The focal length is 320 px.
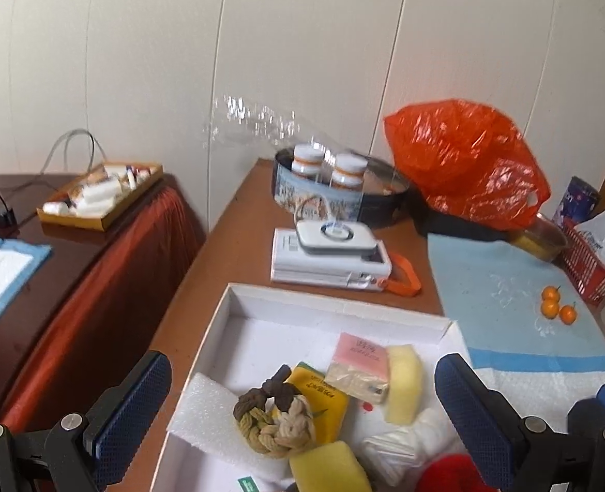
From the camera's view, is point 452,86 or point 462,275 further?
point 452,86

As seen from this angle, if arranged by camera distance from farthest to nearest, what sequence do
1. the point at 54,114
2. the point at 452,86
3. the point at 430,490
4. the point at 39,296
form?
the point at 54,114
the point at 452,86
the point at 39,296
the point at 430,490

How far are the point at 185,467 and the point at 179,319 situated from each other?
157 mm

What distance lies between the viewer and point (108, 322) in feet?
1.52

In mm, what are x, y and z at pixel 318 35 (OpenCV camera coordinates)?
(34, -461, 586)

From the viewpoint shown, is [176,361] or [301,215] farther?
[301,215]

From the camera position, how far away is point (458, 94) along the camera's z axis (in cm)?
62.3

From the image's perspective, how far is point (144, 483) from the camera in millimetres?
166

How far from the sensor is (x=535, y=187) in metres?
0.46

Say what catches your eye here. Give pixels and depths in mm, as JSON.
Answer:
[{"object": "white box", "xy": [333, 304], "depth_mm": 320}, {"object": "orange bag", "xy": [467, 160], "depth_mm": 472}, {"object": "brown braided knot", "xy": [273, 421], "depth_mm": 181}, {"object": "pale yellow sponge", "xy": [403, 382], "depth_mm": 219}]

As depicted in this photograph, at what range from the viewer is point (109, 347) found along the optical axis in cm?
46.3

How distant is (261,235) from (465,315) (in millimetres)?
314

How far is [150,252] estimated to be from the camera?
0.63m

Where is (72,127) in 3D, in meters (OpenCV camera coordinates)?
(-0.667, -0.363, 0.707)

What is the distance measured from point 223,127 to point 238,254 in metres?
0.35

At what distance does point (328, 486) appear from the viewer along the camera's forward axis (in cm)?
14.6

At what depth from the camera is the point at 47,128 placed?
703 mm

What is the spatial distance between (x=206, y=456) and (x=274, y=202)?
439mm
